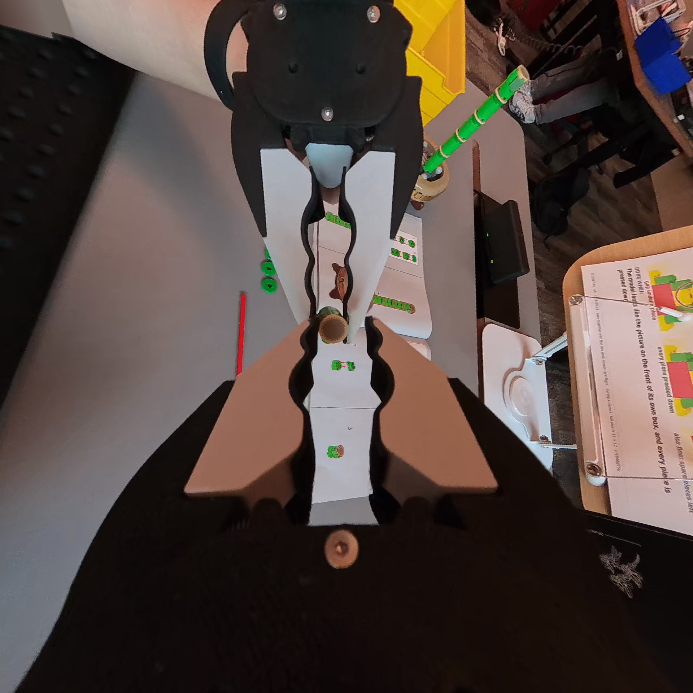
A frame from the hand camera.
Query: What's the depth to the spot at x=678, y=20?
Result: About 147.1 cm.
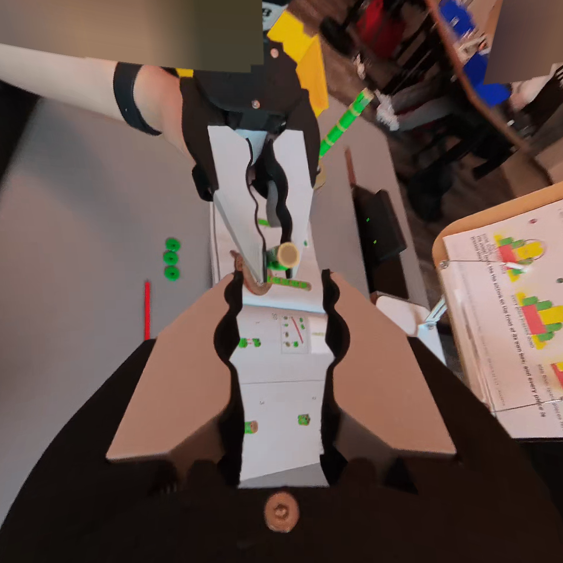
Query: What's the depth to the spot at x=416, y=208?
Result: About 241.1 cm.
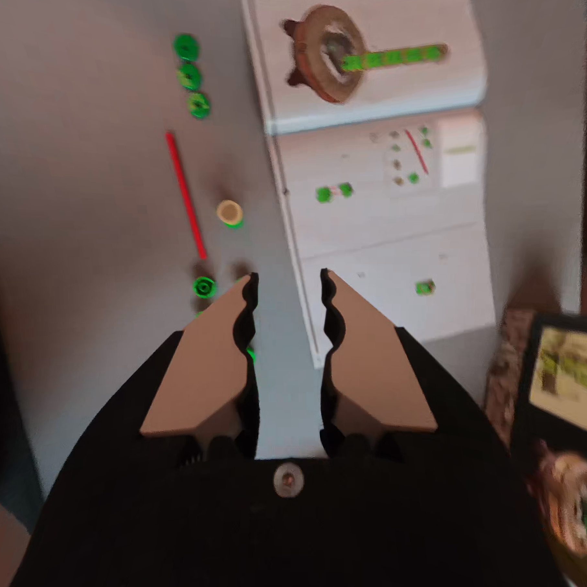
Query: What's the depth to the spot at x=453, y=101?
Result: About 21.4 cm.
